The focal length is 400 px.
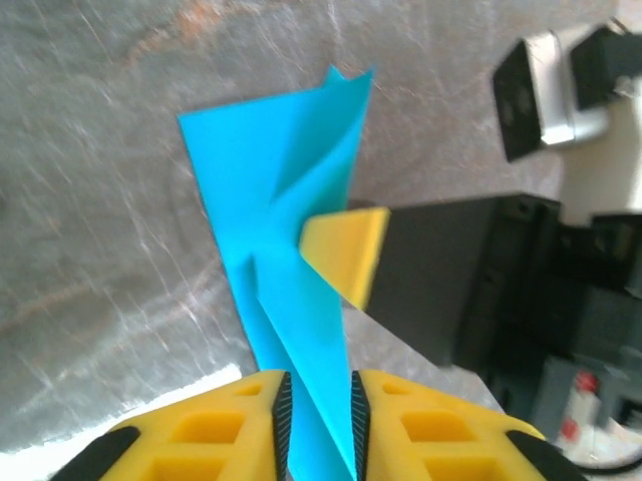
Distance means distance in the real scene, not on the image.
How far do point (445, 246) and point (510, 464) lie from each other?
0.079 meters

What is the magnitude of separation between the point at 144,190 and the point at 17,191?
0.031 meters

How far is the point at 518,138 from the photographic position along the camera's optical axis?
6.10 inches

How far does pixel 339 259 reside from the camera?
0.455 feet

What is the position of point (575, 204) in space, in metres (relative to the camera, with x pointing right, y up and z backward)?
(0.090, 0.013, -0.135)

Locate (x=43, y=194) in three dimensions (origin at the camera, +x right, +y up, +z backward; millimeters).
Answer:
(-69, 12, -99)

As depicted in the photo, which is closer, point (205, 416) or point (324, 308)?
point (205, 416)

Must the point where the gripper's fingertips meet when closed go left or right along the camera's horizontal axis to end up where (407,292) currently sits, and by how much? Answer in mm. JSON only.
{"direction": "right", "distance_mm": 29}

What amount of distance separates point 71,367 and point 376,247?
95 mm

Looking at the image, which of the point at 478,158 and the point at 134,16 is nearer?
the point at 134,16

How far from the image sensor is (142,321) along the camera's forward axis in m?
0.119

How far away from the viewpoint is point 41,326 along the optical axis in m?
0.101

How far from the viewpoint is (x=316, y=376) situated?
165 mm

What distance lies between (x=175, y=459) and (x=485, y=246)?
106mm

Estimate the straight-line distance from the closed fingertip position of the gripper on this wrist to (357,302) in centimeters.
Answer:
4.3

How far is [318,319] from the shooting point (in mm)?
163

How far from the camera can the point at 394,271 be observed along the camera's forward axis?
0.423ft

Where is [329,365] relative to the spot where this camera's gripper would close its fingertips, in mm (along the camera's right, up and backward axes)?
(5, -18, -75)

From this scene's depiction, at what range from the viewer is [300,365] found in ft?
0.518

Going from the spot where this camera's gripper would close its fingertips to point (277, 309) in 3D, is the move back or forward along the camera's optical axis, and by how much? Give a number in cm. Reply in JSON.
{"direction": "forward", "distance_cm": 5.6}

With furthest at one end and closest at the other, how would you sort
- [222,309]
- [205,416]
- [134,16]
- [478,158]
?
[478,158] > [222,309] > [134,16] > [205,416]

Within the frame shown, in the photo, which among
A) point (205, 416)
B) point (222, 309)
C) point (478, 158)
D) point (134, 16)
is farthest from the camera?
point (478, 158)

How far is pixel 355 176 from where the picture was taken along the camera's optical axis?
0.585 feet

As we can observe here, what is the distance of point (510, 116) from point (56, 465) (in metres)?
0.194

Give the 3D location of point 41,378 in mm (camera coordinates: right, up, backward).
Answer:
(-72, -36, -102)

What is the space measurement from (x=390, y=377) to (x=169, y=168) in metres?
0.088
